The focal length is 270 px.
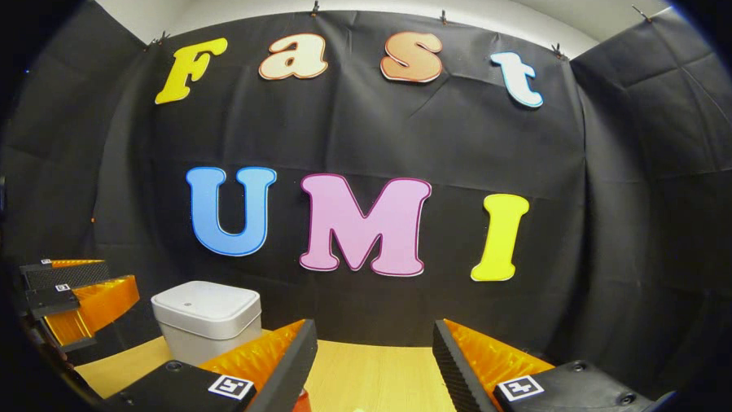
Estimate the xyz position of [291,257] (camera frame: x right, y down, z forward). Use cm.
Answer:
(-24.5, 19.3, 82.0)

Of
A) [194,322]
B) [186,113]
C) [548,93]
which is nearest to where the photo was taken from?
[194,322]

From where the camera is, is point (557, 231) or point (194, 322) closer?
point (194, 322)

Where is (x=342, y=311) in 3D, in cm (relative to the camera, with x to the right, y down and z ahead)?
(-8.2, 41.3, 82.9)

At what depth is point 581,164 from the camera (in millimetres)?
838

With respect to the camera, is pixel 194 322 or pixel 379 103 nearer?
pixel 194 322

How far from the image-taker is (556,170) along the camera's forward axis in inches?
32.71

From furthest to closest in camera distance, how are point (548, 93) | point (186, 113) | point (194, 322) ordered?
point (548, 93) > point (186, 113) > point (194, 322)

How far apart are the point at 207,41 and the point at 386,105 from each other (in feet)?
2.553

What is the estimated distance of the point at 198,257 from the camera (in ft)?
2.416

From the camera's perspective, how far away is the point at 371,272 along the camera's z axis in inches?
32.24

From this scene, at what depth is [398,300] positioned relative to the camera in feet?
2.710

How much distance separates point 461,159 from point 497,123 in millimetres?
232

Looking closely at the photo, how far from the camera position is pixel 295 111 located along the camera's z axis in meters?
0.799

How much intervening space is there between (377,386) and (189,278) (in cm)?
72.9

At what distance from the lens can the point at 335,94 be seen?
0.787 meters

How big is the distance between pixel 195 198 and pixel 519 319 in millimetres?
1327

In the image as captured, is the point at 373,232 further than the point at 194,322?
Yes

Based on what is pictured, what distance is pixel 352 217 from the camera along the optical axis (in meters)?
0.798

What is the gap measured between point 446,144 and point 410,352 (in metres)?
0.841

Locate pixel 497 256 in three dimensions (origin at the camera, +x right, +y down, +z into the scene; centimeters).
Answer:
(46.7, 19.9, 82.1)

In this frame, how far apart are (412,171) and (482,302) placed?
59.9 cm

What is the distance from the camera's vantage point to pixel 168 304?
0.364 metres
